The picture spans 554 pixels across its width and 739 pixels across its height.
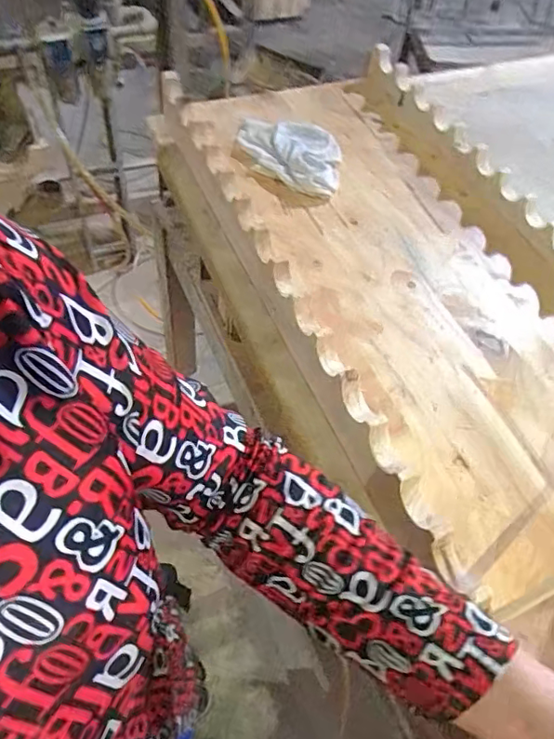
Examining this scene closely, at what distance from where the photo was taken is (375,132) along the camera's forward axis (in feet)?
2.540

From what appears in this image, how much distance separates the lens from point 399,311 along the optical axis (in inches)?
23.65

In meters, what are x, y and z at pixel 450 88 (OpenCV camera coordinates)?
(0.299, -0.483, 0.952)

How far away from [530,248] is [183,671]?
0.584 meters

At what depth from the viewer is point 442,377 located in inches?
22.03

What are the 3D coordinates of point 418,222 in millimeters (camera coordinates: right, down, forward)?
(176, -182, 686)

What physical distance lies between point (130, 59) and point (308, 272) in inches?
41.49

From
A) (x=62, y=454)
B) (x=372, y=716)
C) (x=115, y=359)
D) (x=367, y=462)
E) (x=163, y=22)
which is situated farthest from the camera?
(x=163, y=22)

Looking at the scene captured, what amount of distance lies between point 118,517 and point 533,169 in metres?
0.862

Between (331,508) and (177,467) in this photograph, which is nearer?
(177,467)

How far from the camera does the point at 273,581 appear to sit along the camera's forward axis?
0.345 metres

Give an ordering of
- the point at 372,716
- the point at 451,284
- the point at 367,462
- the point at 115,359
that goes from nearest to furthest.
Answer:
the point at 115,359 → the point at 367,462 → the point at 451,284 → the point at 372,716

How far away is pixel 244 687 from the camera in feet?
4.026

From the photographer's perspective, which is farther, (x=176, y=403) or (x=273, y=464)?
(x=273, y=464)

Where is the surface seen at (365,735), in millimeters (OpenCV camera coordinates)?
(183, 753, 1128)

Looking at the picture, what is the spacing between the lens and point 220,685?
1.236 meters

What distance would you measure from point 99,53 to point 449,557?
120.9cm

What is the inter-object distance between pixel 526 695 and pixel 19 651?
0.245m

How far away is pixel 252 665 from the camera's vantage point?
1247 mm

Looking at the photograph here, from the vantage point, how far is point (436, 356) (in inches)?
22.48

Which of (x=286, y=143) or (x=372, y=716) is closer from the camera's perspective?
(x=286, y=143)

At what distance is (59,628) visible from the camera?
0.708ft

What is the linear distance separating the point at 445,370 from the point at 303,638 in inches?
36.02
